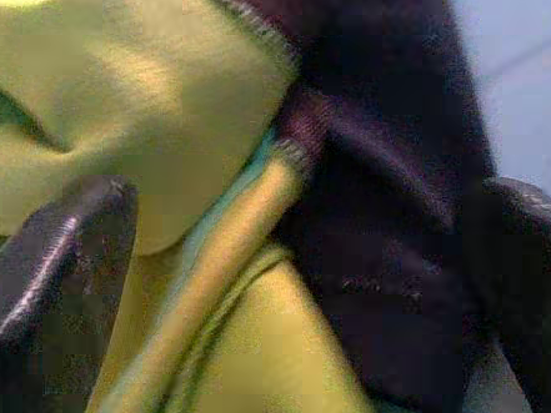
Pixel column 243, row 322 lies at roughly 3.8 inches from the camera.
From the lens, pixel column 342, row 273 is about 4.3 inches away.
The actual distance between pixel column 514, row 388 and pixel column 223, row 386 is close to 2.0 inches.
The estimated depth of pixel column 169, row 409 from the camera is 3.7 inches.
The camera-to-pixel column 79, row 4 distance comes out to 4.0 inches.
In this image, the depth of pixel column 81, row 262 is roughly 2.8 inches.
